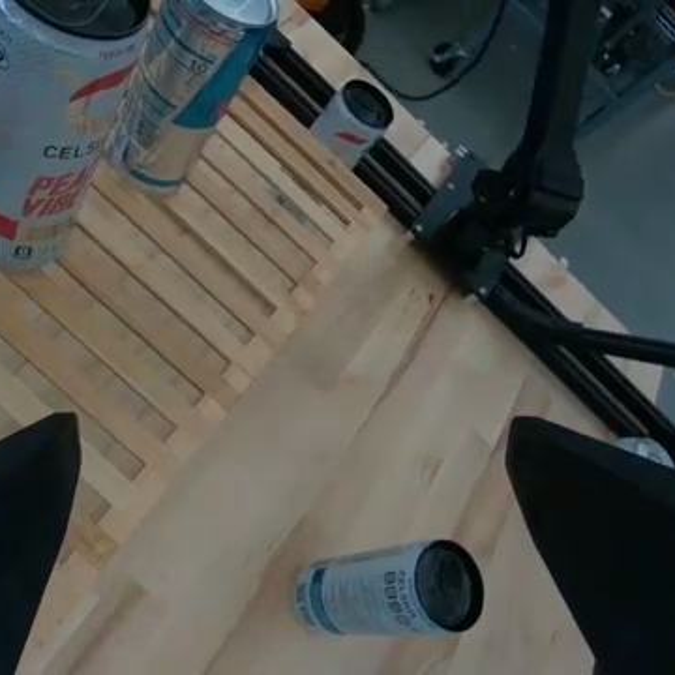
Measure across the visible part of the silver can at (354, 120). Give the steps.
Actual span ≈ 5.4 cm
Endpoints: (332, 99), (376, 140)
Apparent span = √((376 − 332)² + (140 − 99)²) = 60 px
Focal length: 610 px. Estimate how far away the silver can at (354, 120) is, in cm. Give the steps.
Depth = focal length × actual span ÷ apparent span = 610 × 5.4 ÷ 60 = 54.9 cm
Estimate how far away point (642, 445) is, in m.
0.580
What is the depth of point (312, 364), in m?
0.600
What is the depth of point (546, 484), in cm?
9.6
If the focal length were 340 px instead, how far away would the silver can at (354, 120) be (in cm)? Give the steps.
Depth = focal length × actual span ÷ apparent span = 340 × 5.4 ÷ 60 = 30.6 cm
